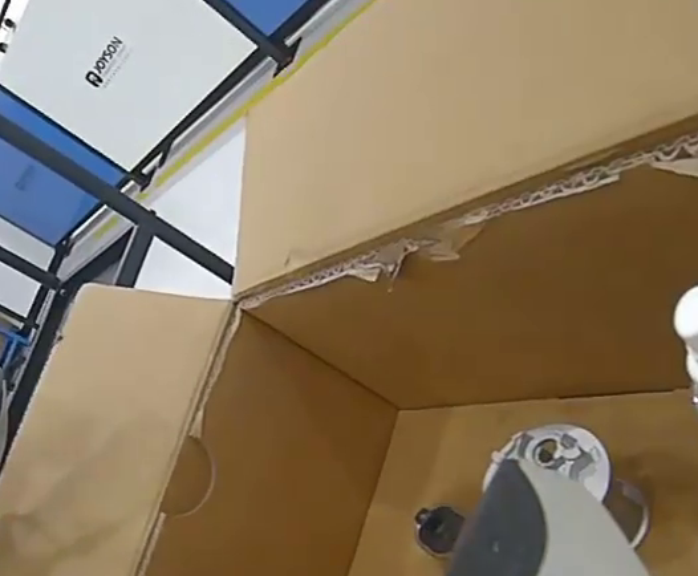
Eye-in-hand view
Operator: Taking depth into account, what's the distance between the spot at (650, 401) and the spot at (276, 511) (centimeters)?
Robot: approximately 20.9cm
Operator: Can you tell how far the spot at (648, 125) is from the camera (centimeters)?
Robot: approximately 23.3cm
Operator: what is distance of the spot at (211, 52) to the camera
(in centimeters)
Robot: approximately 302.1cm
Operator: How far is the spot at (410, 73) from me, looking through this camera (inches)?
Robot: approximately 12.8in
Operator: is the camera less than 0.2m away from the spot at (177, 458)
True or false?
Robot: false
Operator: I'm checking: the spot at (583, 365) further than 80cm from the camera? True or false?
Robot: false
